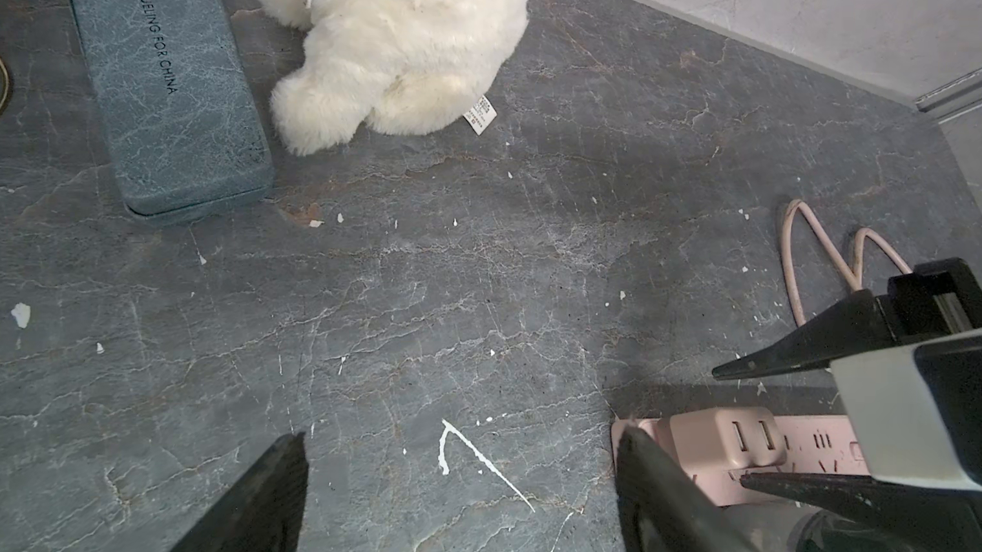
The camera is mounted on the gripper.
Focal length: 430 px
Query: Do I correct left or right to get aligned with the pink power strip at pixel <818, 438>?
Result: The answer is right.
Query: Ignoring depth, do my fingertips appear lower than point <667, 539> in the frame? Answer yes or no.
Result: No.
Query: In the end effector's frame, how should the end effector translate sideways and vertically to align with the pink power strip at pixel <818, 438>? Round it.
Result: The gripper should go 24 cm right and 17 cm down.
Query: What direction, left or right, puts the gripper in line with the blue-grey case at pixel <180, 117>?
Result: Left.
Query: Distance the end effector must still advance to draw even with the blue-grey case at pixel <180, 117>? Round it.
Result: Roughly 15 cm ahead of the tips.
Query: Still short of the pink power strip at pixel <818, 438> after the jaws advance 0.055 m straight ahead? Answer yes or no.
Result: Yes
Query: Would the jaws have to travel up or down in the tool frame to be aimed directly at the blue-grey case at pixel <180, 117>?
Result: In the gripper's frame, the vertical direction toward the blue-grey case at pixel <180, 117> is up.
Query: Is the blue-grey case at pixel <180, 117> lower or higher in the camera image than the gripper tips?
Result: In the camera image, the blue-grey case at pixel <180, 117> appears higher than the gripper tips.
